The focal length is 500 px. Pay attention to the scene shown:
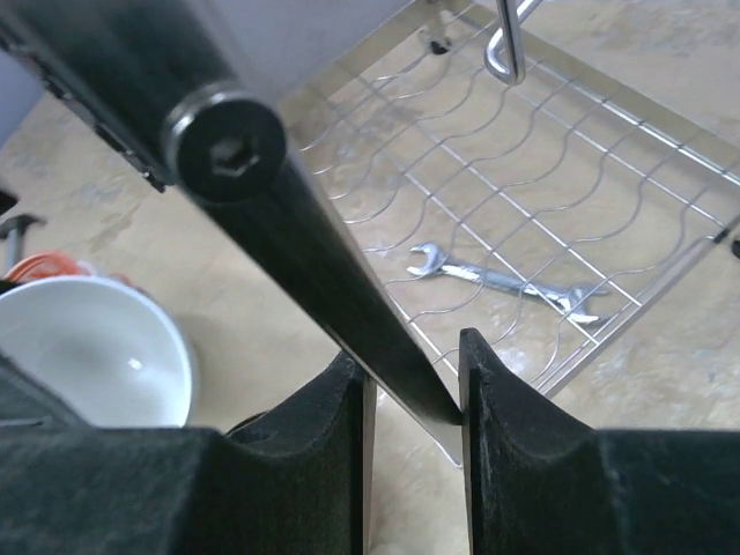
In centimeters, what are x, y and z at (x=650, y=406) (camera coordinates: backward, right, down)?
(-32.8, 19.5, 9.0)

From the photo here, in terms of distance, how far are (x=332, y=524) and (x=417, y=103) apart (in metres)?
0.519

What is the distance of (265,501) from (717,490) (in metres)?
0.040

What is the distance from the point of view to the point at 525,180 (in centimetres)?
44.7

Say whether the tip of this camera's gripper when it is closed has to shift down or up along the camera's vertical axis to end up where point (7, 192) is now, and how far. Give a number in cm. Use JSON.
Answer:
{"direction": "up", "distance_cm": 6.6}

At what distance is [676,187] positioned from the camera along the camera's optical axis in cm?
39.4

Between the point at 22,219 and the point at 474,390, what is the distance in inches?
27.72

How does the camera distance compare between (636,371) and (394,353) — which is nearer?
(394,353)

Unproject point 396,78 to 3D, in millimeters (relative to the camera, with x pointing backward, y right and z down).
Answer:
(-565, 30, -223)

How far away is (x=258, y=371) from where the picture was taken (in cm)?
44.9

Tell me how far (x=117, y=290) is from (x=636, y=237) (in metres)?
0.367

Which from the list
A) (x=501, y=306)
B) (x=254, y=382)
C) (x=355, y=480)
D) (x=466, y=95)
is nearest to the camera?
(x=355, y=480)

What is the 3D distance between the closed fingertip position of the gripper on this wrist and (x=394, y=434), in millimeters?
255

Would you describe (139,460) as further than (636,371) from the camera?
No

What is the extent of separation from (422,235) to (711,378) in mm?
256

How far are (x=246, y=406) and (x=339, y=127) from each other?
30.6 centimetres

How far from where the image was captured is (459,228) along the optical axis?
44.7 cm

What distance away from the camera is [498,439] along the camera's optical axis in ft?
0.228

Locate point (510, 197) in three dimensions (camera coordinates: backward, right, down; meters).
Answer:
(-0.445, 0.127, -0.073)

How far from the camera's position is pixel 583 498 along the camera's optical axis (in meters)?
0.040

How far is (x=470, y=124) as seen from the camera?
0.499 m

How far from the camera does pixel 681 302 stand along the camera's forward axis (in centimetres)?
35.2

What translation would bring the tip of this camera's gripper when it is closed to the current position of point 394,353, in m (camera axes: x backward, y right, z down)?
(0.058, -0.010, -0.004)

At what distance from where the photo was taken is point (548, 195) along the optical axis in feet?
1.417

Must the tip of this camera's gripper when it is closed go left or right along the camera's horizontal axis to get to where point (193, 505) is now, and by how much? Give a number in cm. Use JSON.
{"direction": "left", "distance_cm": 2.7}

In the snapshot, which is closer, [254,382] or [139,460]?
[139,460]

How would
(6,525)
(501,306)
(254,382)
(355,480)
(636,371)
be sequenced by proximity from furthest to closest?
(254,382), (501,306), (636,371), (355,480), (6,525)
